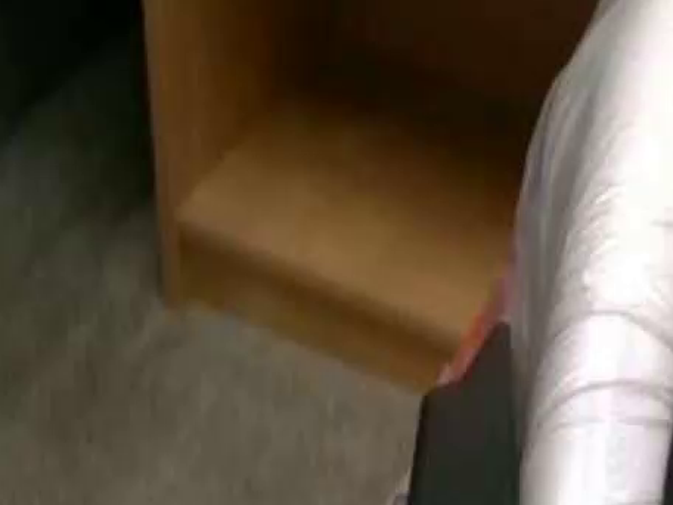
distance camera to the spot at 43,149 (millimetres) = 707
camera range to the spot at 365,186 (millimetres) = 620
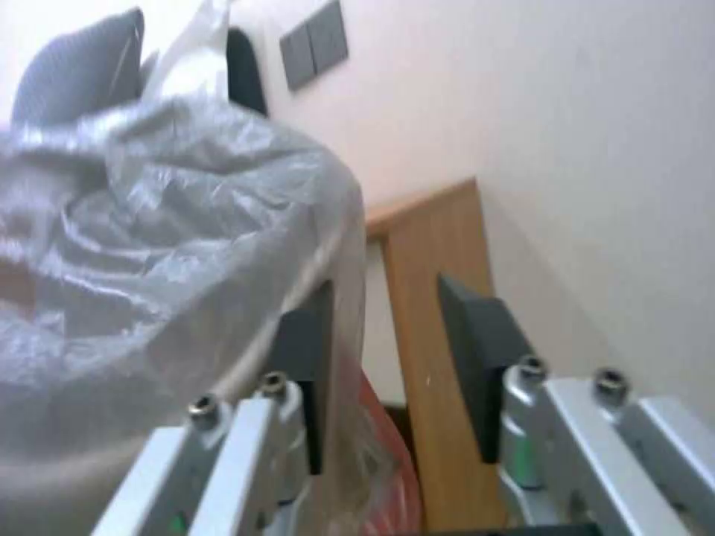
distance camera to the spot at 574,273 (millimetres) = 587
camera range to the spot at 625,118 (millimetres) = 513
